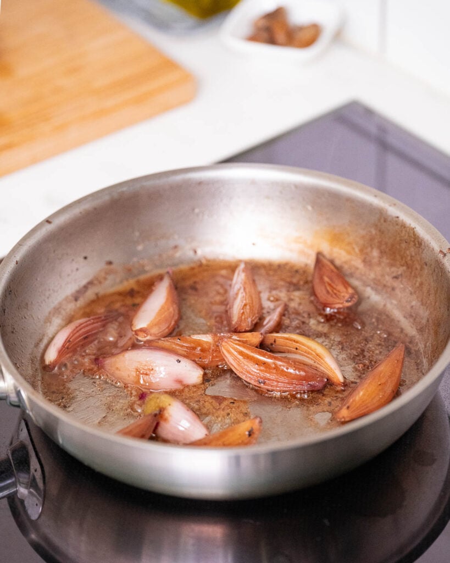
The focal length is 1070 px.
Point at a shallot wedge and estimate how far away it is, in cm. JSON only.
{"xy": [205, 346], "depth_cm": 57.6}
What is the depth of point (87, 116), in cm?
75.0
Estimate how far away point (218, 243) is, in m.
0.671
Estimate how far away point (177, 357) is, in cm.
56.5
